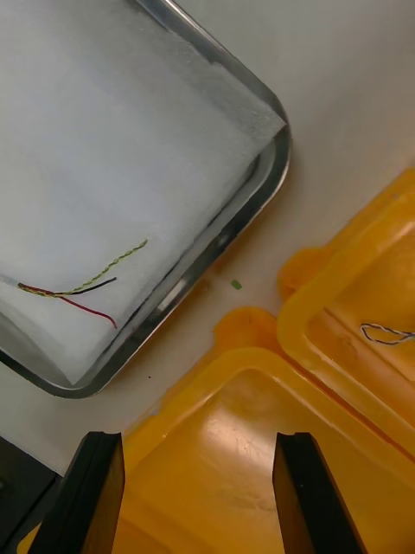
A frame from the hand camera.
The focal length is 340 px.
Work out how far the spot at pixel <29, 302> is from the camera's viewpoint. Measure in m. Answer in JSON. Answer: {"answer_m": 0.264}
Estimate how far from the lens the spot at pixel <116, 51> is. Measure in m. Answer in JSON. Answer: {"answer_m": 0.193}
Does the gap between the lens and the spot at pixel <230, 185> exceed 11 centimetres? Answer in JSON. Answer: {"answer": true}
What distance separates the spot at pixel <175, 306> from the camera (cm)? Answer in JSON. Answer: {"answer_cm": 22.1}
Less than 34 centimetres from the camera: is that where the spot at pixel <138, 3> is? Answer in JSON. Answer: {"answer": true}
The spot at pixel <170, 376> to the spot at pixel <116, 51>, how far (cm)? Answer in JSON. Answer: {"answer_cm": 23.0}
